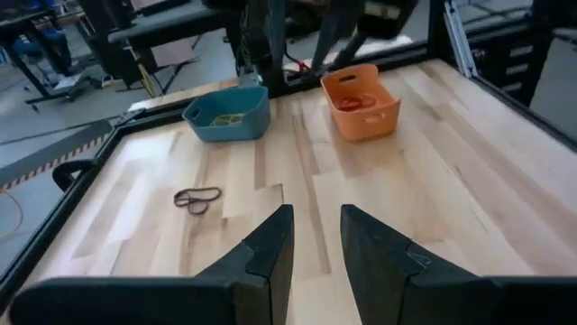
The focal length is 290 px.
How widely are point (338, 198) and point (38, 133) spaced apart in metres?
3.916

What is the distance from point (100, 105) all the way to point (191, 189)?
363.4 cm

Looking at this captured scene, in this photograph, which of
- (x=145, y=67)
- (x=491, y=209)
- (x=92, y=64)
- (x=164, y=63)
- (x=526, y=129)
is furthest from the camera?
(x=92, y=64)

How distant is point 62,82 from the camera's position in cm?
394.1

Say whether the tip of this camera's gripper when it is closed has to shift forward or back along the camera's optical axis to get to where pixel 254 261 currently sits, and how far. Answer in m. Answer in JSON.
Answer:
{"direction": "back", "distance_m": 0.045}

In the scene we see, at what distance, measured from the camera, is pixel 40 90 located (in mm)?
3760

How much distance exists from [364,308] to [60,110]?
4.499 meters

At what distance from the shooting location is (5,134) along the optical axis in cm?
329.7

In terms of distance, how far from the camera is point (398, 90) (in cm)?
55.7

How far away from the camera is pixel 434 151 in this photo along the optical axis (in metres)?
0.408

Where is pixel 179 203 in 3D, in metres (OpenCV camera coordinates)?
(-0.168, 0.058, 0.441)

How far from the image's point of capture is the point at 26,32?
348.2 centimetres

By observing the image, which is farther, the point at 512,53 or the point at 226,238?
the point at 512,53

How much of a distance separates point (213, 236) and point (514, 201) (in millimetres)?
355

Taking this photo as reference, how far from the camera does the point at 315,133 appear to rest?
1.659 ft

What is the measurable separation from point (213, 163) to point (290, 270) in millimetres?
434

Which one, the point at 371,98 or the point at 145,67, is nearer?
the point at 371,98

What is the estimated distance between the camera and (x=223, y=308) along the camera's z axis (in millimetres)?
36

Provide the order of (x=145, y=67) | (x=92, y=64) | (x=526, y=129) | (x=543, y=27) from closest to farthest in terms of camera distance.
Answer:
1. (x=526, y=129)
2. (x=543, y=27)
3. (x=145, y=67)
4. (x=92, y=64)

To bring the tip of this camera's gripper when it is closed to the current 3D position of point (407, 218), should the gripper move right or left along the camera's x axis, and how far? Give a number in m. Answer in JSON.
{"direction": "right", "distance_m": 0.123}

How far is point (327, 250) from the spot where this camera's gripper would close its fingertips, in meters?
0.230

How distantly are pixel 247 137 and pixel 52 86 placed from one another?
187.53 inches

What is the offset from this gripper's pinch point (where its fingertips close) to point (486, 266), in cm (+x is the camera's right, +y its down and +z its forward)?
(17.5, 7.7, 16.4)

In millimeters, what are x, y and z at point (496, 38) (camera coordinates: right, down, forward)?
(431, -266, 607)

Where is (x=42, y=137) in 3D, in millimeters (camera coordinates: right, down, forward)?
(-2579, -286, 3000)

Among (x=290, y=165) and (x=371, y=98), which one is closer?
(x=290, y=165)

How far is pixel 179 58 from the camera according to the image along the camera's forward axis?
357.3 cm
